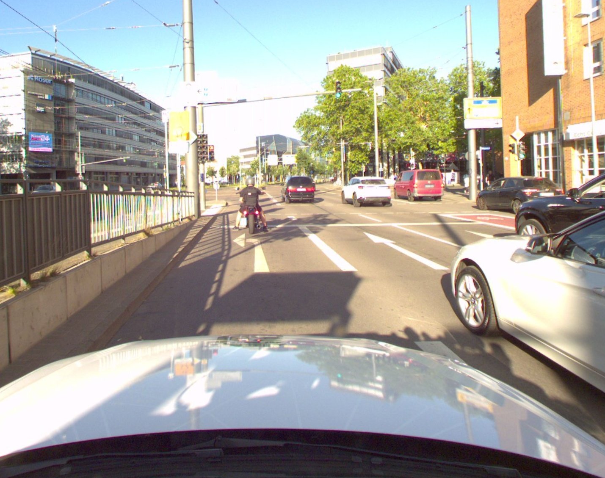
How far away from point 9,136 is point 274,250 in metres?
76.7

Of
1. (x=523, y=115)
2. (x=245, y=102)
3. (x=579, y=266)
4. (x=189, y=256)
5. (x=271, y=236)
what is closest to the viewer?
(x=579, y=266)

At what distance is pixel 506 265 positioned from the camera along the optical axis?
3.81 m

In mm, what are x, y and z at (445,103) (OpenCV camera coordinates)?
(22634, -21744, 68179)

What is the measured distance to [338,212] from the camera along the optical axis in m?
18.1

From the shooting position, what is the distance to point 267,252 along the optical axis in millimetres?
8556

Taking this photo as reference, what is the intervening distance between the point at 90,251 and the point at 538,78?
28.5 m

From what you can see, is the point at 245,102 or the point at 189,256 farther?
the point at 245,102

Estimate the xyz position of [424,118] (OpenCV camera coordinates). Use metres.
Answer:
(20.15, -20.40, 71.52)

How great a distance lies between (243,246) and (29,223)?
19.3 feet

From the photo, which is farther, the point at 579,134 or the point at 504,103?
the point at 504,103

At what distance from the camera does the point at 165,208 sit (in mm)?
9610

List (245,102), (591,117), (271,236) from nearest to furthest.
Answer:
(271,236), (245,102), (591,117)

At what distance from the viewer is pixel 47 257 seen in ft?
12.5

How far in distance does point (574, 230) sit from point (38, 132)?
261 feet

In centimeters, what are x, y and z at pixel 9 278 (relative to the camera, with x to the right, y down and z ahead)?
(-243, 34, 317)

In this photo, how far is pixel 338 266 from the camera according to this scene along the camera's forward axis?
7294mm

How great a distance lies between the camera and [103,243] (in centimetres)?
607

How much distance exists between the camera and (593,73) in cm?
2002

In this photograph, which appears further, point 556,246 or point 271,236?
point 271,236

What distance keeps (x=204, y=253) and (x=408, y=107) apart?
71257 millimetres

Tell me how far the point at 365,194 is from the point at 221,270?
8.17 m

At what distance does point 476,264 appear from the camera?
14.7 ft
